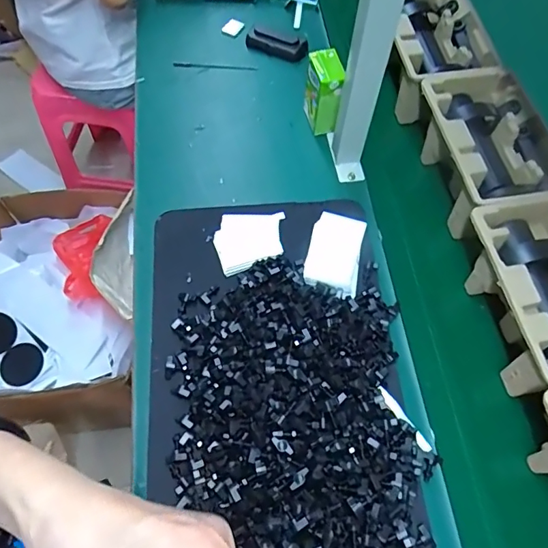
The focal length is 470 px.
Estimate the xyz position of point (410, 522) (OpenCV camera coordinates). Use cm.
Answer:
(14.4, 26.3, 50.0)

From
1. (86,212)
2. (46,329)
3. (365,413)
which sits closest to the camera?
(365,413)

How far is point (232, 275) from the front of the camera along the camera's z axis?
0.629 metres

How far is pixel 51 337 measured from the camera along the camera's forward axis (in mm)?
1035

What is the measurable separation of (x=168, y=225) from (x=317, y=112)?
0.279 metres

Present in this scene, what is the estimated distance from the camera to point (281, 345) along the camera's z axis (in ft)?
1.812

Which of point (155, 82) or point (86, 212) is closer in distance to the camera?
point (155, 82)

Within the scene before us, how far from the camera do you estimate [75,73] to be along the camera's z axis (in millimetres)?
999

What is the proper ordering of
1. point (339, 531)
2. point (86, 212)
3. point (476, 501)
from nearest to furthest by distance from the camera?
1. point (339, 531)
2. point (476, 501)
3. point (86, 212)

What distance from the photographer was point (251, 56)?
0.838 m

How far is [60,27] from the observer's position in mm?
941

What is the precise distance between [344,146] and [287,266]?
0.213 m

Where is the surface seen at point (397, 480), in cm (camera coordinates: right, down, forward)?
(13.2, 22.0, 50.6)

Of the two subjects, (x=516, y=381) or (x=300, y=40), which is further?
(x=300, y=40)

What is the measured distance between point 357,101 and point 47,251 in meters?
0.871

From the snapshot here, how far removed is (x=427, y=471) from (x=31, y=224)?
1.045 metres

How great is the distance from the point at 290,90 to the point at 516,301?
488 mm

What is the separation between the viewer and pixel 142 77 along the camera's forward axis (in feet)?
2.618

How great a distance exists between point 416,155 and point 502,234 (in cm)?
26.6

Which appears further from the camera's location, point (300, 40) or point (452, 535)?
point (300, 40)

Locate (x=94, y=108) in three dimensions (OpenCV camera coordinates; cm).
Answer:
(-41.0, -37.9, 108.0)

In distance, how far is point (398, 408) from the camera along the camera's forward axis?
21.50 inches

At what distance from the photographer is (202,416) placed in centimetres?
54.2
